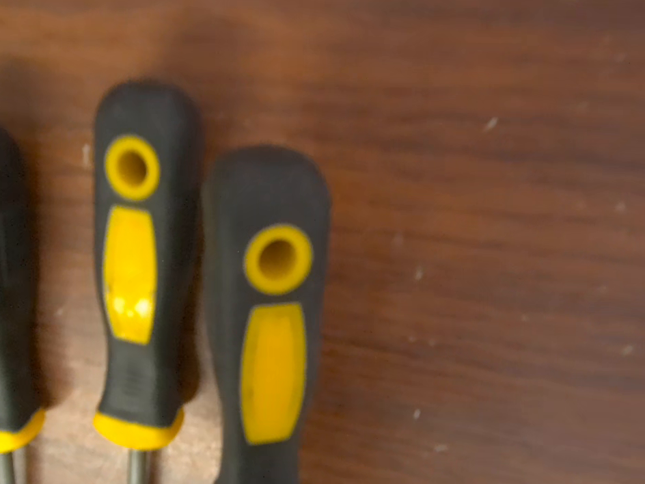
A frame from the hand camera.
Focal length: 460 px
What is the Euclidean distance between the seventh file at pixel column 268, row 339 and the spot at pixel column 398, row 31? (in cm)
5 cm
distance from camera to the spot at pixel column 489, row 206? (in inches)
3 in
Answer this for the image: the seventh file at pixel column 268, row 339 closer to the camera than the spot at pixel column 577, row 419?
Yes
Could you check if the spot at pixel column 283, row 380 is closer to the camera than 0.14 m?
Yes
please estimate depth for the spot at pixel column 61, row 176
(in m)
0.08 m
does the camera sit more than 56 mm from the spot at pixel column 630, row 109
Yes
